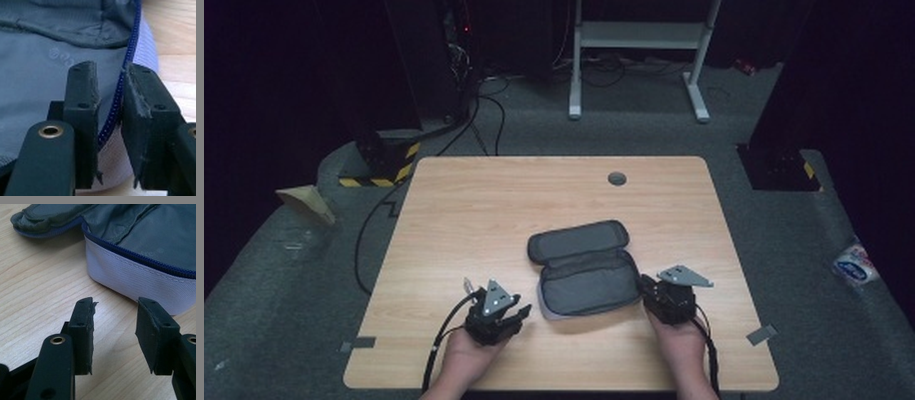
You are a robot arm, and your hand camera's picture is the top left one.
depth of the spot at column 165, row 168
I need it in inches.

3 inches.

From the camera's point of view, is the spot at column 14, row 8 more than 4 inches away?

Yep.

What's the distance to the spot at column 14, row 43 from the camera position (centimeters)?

18 centimeters.

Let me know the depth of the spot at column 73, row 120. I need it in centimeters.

8 centimeters.

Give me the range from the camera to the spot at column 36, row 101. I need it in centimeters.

15 centimeters.

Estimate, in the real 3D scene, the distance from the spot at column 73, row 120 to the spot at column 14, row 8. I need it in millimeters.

142 millimeters.

